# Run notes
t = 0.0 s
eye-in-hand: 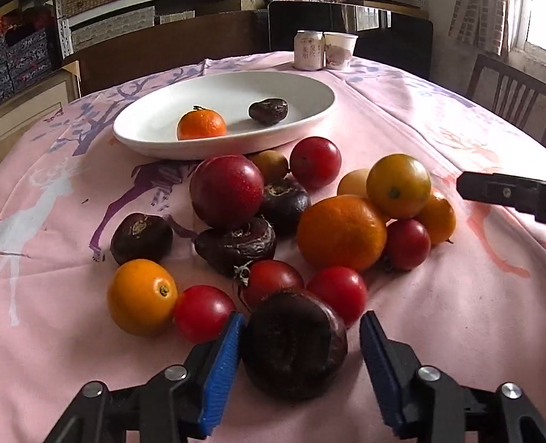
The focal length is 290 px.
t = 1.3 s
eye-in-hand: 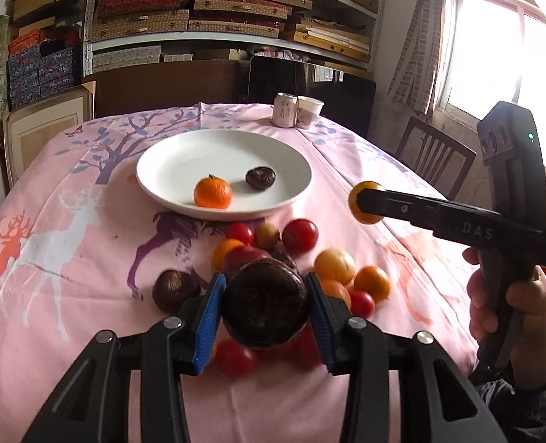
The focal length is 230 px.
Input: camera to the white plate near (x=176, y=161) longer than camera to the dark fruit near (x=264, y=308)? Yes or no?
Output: yes
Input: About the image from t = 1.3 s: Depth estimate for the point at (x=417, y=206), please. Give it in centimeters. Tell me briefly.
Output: Its depth is about 13.1 centimeters.
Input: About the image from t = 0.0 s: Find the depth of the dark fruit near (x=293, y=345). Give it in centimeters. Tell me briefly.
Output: About 9.7 centimeters from the camera.
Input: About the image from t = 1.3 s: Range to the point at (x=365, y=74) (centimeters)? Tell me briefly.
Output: Its depth is about 140.5 centimeters.
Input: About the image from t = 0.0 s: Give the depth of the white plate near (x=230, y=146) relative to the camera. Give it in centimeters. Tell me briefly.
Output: Looks like 22.5 centimeters.
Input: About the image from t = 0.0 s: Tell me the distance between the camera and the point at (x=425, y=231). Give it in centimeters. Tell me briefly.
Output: Estimated at 14.8 centimeters.
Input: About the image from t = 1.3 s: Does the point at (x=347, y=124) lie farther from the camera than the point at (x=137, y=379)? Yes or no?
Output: yes
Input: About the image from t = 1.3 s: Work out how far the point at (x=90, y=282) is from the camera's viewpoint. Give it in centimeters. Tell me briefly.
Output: Maybe 17.0 centimeters.
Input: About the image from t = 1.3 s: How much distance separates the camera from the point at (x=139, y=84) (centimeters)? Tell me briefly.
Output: I'd estimate 92.8 centimeters.
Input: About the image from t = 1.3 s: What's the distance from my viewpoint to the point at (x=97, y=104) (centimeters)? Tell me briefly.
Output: Around 85.7 centimeters.
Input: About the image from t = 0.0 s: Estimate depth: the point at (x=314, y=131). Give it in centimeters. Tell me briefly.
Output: Looks like 30.3 centimeters.
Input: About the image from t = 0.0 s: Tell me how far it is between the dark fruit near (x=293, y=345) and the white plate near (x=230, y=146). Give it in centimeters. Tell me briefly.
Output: roughly 17.1 centimeters
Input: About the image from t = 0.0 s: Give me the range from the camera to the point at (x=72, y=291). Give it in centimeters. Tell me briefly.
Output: Looks like 15.4 centimeters.
